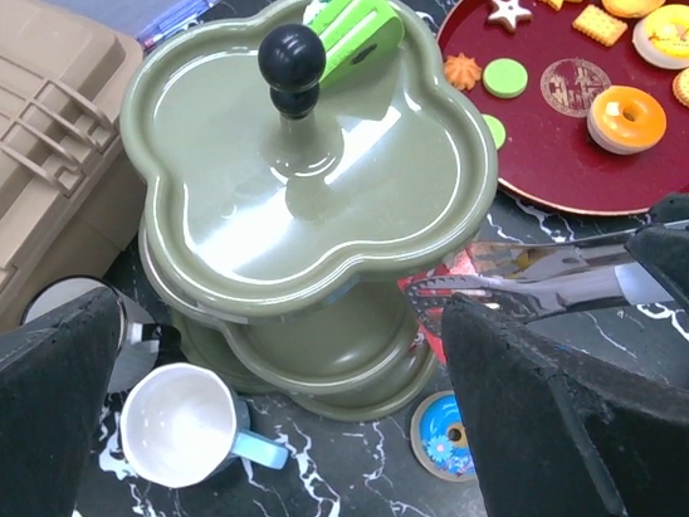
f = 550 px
### Is the breadth of the orange donut at (628, 118) smaller than 4 cm?
no

### From the orange donut at (628, 118), how far is the white mug at (184, 420)?
48.1 cm

### Give me the range from the camera to the orange donut at (628, 118).
51.1 cm

### Where along the depth axis is the white mug at (184, 420), counting from the camera?
38.6 cm

